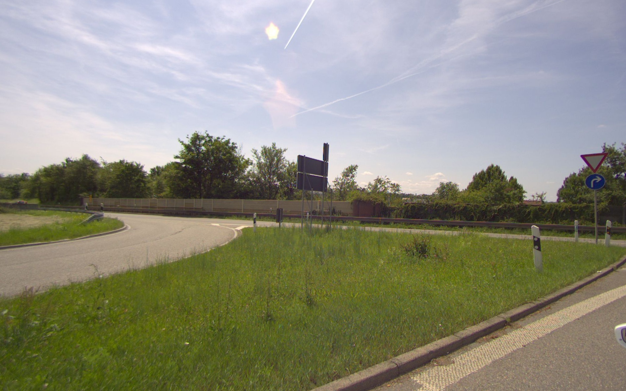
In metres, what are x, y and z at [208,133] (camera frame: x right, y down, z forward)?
(-13.99, -8.07, 43.93)

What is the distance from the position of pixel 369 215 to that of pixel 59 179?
74902 mm

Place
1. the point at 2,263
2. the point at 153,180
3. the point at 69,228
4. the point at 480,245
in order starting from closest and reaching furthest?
1. the point at 2,263
2. the point at 480,245
3. the point at 69,228
4. the point at 153,180

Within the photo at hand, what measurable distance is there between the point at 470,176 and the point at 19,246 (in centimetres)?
5338

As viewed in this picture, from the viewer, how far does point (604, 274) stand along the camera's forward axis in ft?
22.6

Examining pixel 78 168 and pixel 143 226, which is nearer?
pixel 143 226

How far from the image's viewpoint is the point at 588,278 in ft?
20.6

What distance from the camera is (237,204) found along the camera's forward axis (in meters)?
38.1

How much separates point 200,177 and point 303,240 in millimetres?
43148

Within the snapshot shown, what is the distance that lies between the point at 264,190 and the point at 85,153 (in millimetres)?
45294

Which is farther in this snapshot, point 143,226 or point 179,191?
point 179,191

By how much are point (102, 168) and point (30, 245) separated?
5919cm

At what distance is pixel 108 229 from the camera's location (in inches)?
620

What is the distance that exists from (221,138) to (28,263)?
4050 centimetres

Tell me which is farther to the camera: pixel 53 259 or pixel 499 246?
pixel 499 246

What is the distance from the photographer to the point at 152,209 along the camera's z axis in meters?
46.4

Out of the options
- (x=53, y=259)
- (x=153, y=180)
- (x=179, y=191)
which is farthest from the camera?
(x=153, y=180)

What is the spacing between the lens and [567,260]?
23.8ft

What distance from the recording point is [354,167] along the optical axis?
125 feet

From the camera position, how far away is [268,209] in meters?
35.7

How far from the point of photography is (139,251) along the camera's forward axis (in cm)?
964

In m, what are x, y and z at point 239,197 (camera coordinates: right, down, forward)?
(-8.60, 0.19, 37.98)

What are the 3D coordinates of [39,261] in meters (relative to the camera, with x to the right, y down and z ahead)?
(-6.47, 1.51, 7.74)
